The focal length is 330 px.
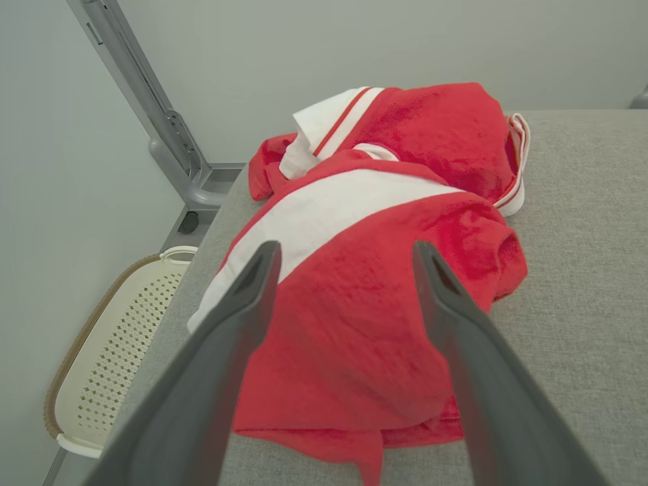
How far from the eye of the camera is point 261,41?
0.60m

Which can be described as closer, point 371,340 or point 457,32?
point 371,340

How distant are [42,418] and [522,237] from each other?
2.118 feet

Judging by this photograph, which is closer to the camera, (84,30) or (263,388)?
(263,388)

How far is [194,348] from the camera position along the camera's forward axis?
0.07 meters

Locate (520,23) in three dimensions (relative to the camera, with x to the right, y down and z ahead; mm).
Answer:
(317, -354, 502)

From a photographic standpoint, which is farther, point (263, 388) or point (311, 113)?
point (311, 113)

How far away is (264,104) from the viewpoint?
2.305ft

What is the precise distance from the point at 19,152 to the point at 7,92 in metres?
0.08

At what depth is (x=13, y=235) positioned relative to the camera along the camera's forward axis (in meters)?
0.43

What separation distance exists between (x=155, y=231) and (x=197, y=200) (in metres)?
0.13

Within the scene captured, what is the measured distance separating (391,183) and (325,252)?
5.0 centimetres

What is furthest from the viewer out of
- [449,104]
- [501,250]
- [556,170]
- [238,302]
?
[556,170]

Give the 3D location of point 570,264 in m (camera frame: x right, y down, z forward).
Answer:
(0.169, 0.015, 0.220)

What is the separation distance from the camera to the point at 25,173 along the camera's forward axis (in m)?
0.44

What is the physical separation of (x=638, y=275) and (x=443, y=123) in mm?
163

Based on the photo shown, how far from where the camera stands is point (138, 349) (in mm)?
545

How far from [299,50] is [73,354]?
24.93 inches

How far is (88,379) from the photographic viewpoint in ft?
1.62

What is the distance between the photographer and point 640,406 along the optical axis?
0.17 m

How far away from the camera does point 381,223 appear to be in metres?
0.15

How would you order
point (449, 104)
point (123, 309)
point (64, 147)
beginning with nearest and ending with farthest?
point (449, 104) < point (64, 147) < point (123, 309)

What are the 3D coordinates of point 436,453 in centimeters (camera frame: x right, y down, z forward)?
(6.0, 11.2, 17.5)
